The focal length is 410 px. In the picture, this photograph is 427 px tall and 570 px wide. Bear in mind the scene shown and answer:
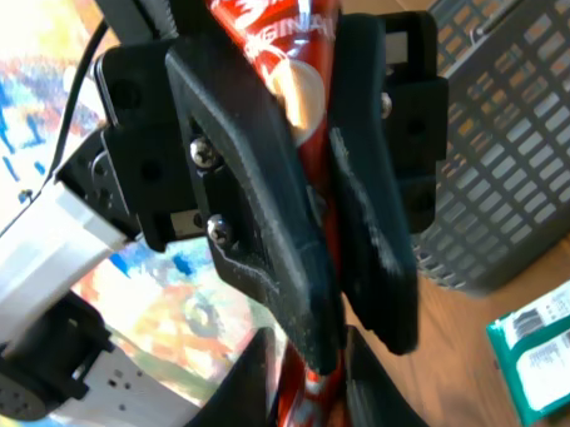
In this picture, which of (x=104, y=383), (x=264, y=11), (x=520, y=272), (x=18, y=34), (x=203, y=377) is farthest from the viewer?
(x=203, y=377)

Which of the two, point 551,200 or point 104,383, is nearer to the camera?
point 104,383

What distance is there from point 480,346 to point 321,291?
0.517 metres

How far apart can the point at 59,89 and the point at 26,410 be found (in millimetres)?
760

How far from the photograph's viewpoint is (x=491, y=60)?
1.251 feet

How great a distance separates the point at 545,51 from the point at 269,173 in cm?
43.4

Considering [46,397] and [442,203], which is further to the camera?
[442,203]

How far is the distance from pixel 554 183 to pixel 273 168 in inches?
19.37

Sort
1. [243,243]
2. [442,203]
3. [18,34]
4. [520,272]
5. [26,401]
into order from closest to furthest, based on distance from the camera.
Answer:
1. [243,243]
2. [26,401]
3. [442,203]
4. [520,272]
5. [18,34]

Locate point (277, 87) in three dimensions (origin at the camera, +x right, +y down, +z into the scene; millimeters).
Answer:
(-1, -25, 79)

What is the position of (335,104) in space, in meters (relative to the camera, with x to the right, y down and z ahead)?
(0.010, -0.021, 0.079)

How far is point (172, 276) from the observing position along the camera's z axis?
1038mm

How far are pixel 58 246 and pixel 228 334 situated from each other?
0.897 metres

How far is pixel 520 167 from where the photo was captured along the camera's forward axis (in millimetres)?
437

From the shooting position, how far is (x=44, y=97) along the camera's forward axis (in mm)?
897

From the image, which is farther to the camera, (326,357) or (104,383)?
(104,383)

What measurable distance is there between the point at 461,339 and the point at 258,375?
524mm

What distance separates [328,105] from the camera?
3.10 inches

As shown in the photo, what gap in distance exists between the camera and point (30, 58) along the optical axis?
34.36 inches

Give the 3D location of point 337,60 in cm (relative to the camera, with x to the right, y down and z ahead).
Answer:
(1.2, -3.4, 8.9)

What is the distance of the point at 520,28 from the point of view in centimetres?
37.0

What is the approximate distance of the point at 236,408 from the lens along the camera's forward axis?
0.199 ft

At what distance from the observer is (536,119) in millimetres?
413
